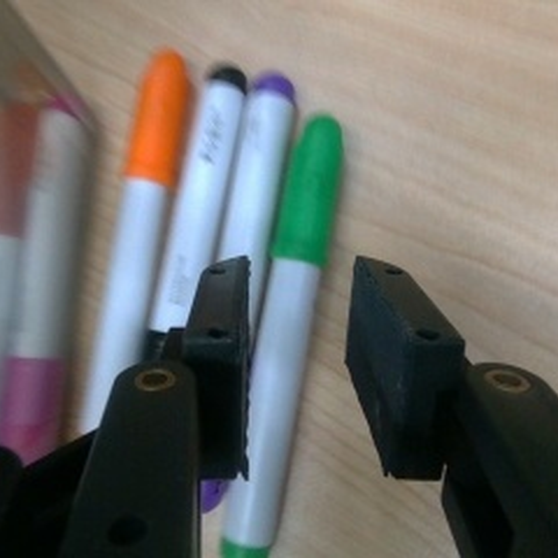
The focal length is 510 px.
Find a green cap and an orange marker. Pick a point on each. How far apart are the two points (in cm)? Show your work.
Green cap: at (303, 226), depth ≈ 15.0 cm
Orange marker: at (159, 112), depth ≈ 16.5 cm
Difference in the image plane ≈ 6.0 cm
Depth difference = 16.5 − 15.0 = 1.5 cm
Straight-line distance = √(difference in the image plane² + depth difference²) = √(6.0² + 1.5²) = 6.2 cm
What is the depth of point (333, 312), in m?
0.158
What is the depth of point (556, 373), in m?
0.143
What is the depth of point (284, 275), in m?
0.149
